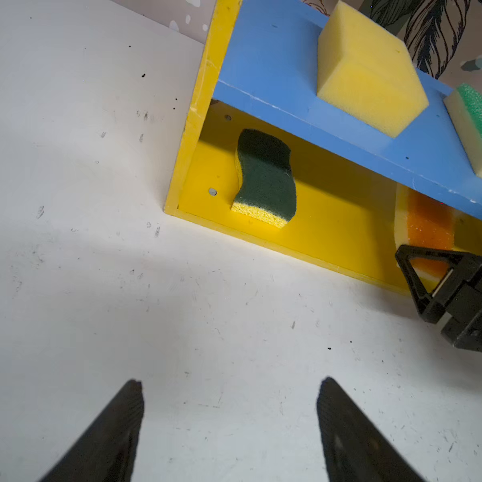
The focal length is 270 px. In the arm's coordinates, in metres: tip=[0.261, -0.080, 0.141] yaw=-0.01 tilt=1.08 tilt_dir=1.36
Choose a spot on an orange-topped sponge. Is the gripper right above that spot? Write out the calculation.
Orange-topped sponge: at (426, 227)
Where the gripper would land: (163, 410)
Offset right in the image: about 0.247 m
Offset up in the image: about 0.155 m
Image right, in the arm's axes = (cos(yaw), sin(yaw)) = (cos(-0.01), sin(-0.01)) = (1.000, -0.010)
Image up, in the arm's axes = (-sin(yaw), cos(yaw)) = (0.010, 1.000)
Move = offset right * image right + offset up * image up = 0.247 * (1.000, -0.010) + 0.155 * (0.010, 1.000) = (0.249, 0.153) m
New position = tip + move = (0.261, -0.080) + (0.249, 0.153) = (0.510, 0.073) m
Length of the move = sqrt(0.249^2 + 0.153^2) = 0.292 m
Lined up (within 0.02 m)? 0.292 >= 0.02, so no
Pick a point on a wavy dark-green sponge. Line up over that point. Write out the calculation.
Wavy dark-green sponge: at (266, 179)
Where the gripper would land: (163, 410)
Offset right in the image: about 0.080 m
Offset up in the image: about 0.202 m
Image right, in the arm's axes = (cos(yaw), sin(yaw)) = (cos(-0.01), sin(-0.01)) = (1.000, -0.010)
Image up, in the arm's axes = (-sin(yaw), cos(yaw)) = (0.010, 1.000)
Move = offset right * image right + offset up * image up = 0.080 * (1.000, -0.010) + 0.202 * (0.010, 1.000) = (0.082, 0.201) m
New position = tip + move = (0.261, -0.080) + (0.082, 0.201) = (0.343, 0.121) m
Length of the move = sqrt(0.082^2 + 0.201^2) = 0.217 m
Lined up already (within 0.02 m)? 0.217 >= 0.02, so no
